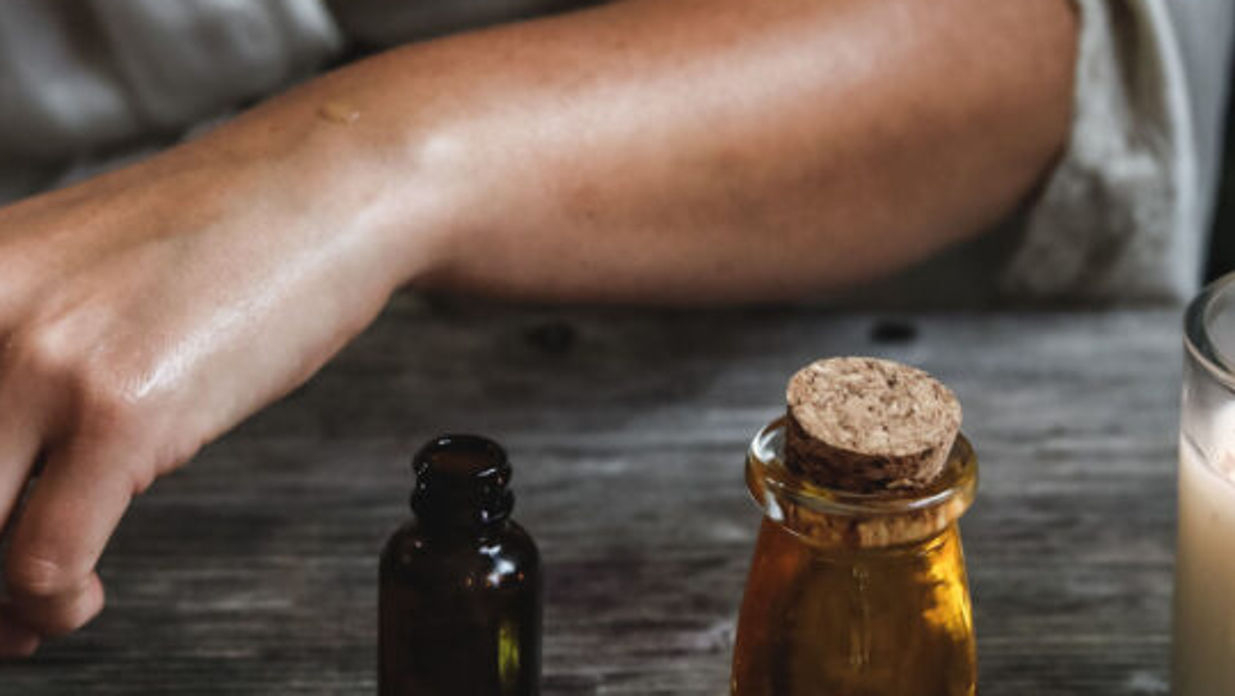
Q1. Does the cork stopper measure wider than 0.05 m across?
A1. No.

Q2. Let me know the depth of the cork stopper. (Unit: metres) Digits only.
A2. 0.391

